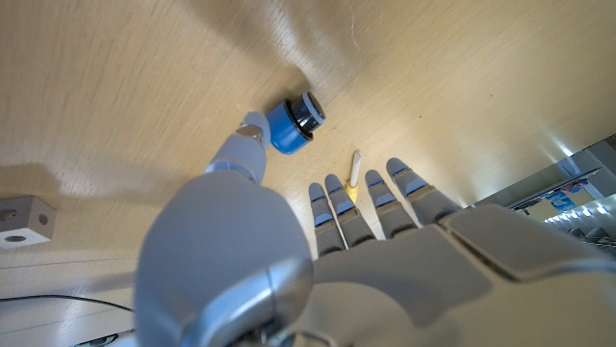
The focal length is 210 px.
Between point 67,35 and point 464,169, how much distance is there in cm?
74.8

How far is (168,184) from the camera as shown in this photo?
250 mm

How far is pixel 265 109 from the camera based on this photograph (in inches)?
8.30

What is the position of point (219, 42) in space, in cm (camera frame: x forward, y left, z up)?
(15.3, 6.4, 9.3)

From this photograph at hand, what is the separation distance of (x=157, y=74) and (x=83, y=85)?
0.151ft

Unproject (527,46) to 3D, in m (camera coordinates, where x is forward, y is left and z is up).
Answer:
(0.271, -0.277, 0.161)

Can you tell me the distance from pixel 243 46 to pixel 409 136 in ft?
0.95

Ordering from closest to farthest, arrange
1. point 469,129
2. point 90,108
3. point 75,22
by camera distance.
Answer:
point 75,22 < point 90,108 < point 469,129

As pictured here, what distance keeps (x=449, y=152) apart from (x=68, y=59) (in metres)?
0.56

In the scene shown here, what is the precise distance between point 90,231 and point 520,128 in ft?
2.67

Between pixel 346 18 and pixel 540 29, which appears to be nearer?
pixel 346 18

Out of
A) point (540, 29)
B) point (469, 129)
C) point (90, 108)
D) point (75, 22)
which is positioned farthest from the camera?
point (469, 129)

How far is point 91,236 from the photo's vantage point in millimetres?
281

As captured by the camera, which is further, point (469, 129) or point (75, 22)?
point (469, 129)

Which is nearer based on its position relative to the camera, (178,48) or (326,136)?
(178,48)

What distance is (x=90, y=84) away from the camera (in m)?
0.15

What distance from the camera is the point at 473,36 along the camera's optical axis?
0.23m

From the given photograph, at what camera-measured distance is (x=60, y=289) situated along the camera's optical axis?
0.37 m

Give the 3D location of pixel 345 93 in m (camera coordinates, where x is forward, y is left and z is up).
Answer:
(0.232, -0.039, 0.090)

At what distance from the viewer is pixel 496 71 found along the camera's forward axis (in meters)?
0.29

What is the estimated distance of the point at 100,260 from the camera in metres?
0.34

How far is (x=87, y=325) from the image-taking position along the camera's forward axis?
575mm

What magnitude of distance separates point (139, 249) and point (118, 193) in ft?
0.52
